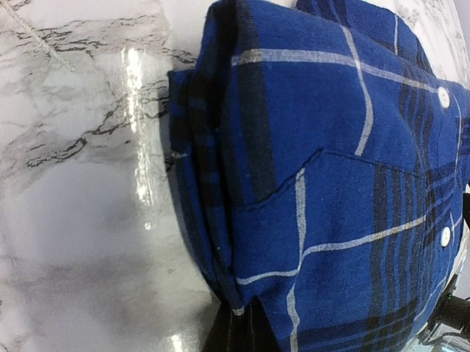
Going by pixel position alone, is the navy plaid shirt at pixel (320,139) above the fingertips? Yes.
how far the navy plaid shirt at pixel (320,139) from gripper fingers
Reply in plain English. 73 millimeters.
